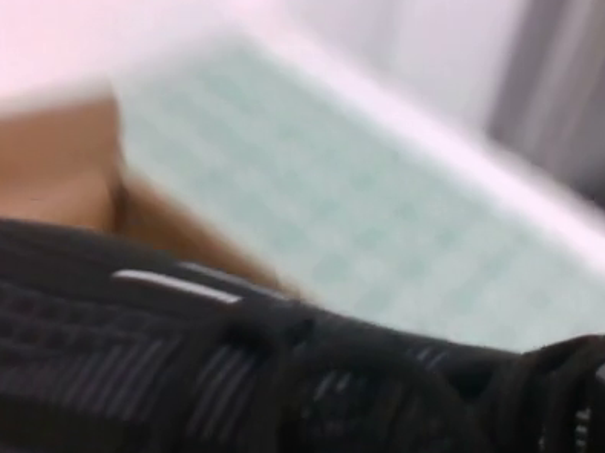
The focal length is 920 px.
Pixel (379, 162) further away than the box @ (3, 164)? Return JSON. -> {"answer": true}
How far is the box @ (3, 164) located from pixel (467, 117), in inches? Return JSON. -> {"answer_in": 34}
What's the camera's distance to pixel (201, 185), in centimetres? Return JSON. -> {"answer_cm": 64}
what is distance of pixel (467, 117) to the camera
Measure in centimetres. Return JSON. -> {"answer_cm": 131}
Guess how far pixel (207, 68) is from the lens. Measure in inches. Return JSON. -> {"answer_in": 29}
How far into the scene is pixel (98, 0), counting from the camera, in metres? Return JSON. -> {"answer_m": 0.67}
